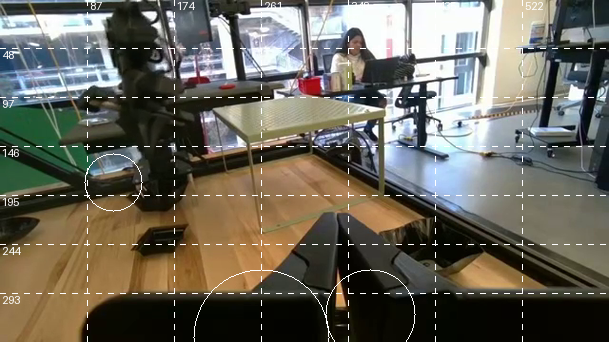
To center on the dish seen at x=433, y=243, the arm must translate right.
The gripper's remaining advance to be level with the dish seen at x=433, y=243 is 23.0 centimetres.
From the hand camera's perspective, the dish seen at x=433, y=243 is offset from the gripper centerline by 16.0 centimetres down.
